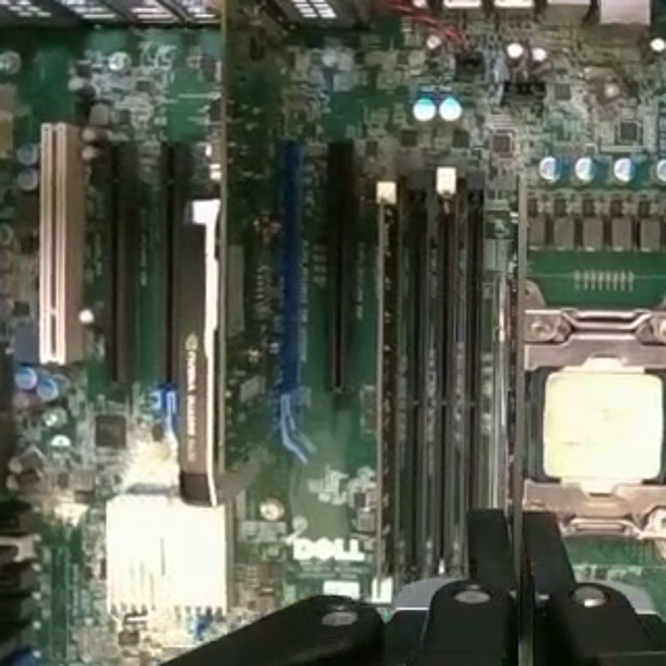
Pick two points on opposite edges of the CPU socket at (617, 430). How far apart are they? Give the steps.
Actual size ~ 8.3 cm
Edge pixels: (617, 311), (617, 538)
Size in pixels = 538 - 311 = 227 px
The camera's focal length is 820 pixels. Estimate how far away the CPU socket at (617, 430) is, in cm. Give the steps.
Distance from the camera = focal length * actual size / size in pixels = 820 * 8.3 / 227 = 30.0 cm
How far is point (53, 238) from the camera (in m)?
0.290
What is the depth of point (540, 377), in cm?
29.6
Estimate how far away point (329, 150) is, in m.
0.297
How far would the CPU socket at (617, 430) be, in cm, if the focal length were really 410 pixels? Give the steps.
Distance from the camera = focal length * actual size / size in pixels = 410 * 8.3 / 227 = 15.0 cm
